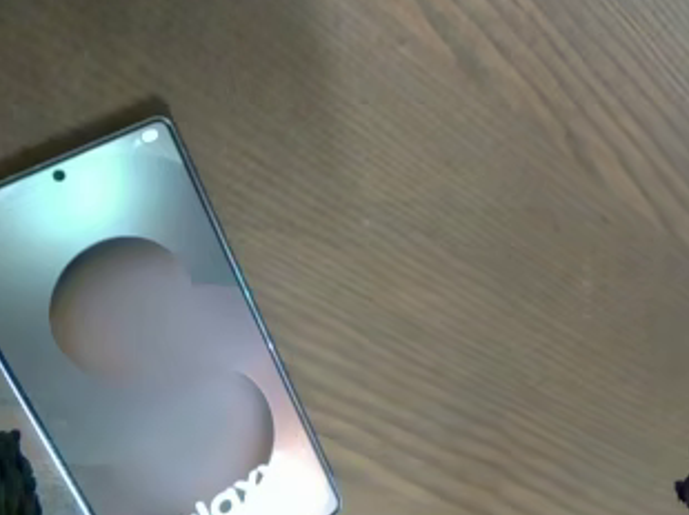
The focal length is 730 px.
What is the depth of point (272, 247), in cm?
26.9
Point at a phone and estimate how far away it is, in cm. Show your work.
Pixel: (85, 251)
Edge pixels: (38, 427), (262, 322)
Size in the image = sqrt((262 - 38)**2 + (427 - 322)**2) = 247 px
True size ~ 7.7 cm
Distance = focal length * true size / size in the image = 730 * 7.7 / 247 = 22.8 cm
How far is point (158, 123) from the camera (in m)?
0.23
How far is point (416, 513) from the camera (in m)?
0.31
